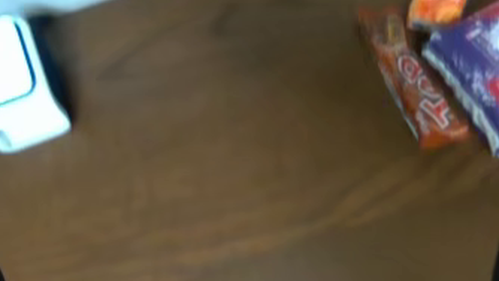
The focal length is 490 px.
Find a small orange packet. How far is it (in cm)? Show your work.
Location: (439, 129)
Opposite edges: (387, 88), (423, 67)
Apparent size = √((423 - 387)² + (88 - 67)²) = 42 px
Real size ≈ 4.2 cm
Depth = focal length × real size / apparent size = 490 × 4.2 / 42 = 49.0 cm
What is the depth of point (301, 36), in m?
0.554
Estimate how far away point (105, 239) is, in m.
0.493
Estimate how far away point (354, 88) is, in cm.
51.9
